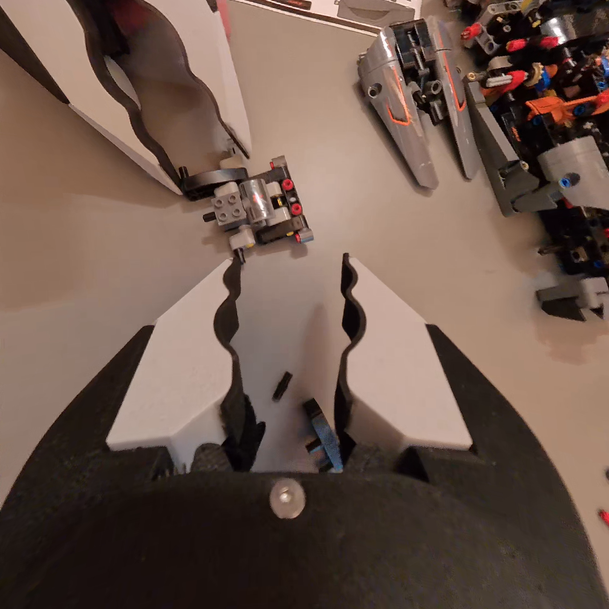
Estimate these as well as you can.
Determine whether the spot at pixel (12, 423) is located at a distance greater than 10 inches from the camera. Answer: no
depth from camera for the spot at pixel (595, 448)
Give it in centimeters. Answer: 19.7 centimeters from the camera.
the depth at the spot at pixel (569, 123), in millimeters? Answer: The spot at pixel (569, 123) sits about 199 millimeters away.
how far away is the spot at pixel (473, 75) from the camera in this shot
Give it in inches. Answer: It's roughly 8.1 inches from the lens.
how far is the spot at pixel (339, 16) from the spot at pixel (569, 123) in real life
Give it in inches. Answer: Approximately 6.8 inches.
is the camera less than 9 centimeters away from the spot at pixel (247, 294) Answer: no
